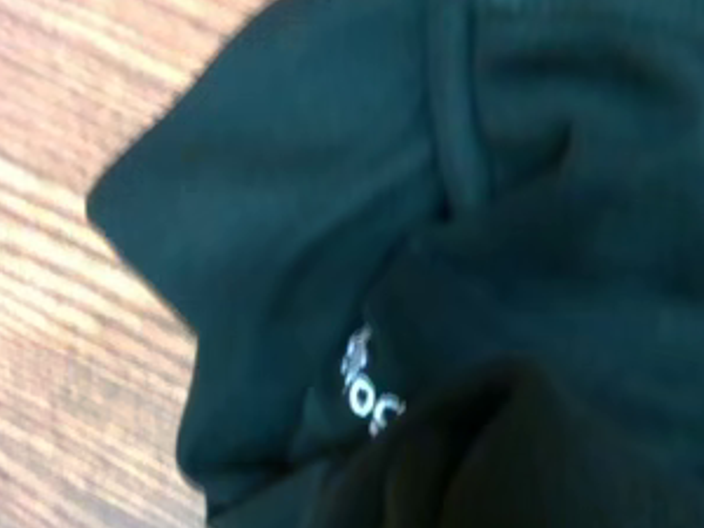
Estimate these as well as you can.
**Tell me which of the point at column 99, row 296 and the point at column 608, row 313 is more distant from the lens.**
point at column 99, row 296

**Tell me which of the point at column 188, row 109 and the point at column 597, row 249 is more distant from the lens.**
point at column 188, row 109

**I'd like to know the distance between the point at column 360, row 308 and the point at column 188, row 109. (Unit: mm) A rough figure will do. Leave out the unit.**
73

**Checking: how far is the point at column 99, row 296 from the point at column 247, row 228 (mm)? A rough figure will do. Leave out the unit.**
51

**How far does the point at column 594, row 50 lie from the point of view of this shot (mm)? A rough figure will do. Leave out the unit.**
196

